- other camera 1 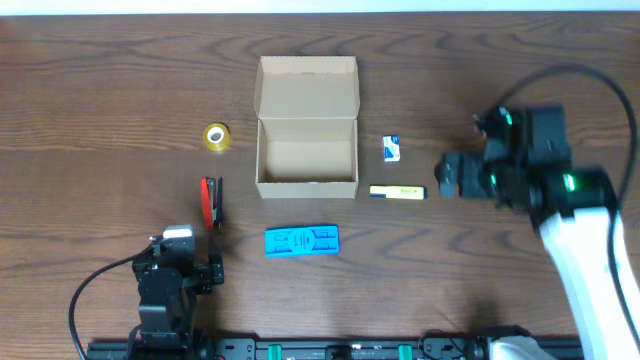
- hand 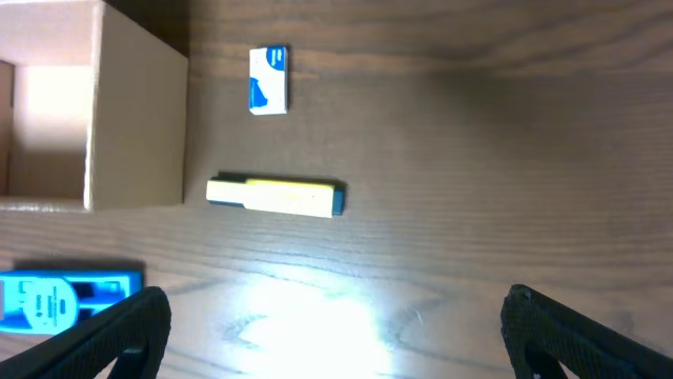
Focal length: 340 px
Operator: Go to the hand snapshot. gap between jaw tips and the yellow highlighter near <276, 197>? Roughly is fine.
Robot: 196 millimeters
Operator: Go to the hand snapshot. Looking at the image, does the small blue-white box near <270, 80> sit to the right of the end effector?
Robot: nope
